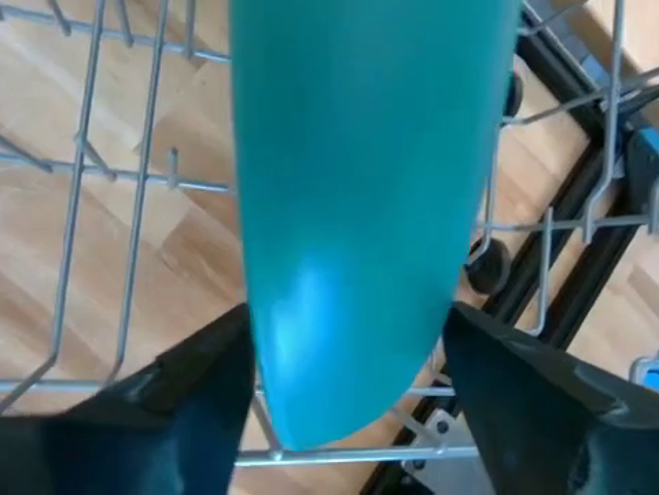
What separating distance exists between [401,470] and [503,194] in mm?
228

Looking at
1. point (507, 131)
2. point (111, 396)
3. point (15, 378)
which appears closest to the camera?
point (111, 396)

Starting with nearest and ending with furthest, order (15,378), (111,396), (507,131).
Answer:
1. (111,396)
2. (15,378)
3. (507,131)

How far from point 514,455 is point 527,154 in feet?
1.133

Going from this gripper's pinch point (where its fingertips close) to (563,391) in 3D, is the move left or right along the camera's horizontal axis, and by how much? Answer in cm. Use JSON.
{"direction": "right", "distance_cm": 2.8}

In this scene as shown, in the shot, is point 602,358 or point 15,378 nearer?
point 15,378

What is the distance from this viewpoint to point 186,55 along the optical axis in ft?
0.962

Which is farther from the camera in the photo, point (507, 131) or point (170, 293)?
point (507, 131)

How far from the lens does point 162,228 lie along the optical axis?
287 millimetres

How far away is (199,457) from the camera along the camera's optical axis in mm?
64

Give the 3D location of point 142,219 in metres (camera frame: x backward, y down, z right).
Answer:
(-0.283, -0.018, -0.121)

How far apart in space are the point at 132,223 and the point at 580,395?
273mm

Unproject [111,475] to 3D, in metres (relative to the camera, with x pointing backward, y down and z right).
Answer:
(-0.041, 0.021, -0.020)

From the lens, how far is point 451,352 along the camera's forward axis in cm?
10.7

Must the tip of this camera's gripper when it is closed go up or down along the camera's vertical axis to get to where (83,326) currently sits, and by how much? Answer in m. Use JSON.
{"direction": "down", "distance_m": 0.031}

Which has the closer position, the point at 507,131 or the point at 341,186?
the point at 341,186

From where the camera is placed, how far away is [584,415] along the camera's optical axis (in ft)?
0.205

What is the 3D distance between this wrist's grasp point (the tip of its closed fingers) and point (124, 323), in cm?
21.7

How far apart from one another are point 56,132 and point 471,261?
30.3cm

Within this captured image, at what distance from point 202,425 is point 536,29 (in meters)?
0.404

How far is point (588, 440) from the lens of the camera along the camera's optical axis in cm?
6.2

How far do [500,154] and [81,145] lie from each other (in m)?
0.311

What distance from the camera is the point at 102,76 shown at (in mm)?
277

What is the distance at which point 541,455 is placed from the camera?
0.073 meters

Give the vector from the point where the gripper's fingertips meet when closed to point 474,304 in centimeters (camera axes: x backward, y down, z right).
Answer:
(-25.2, 2.8, 10.9)

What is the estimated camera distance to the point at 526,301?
14.38 inches

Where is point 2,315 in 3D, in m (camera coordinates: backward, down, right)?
(-0.257, 0.041, -0.195)
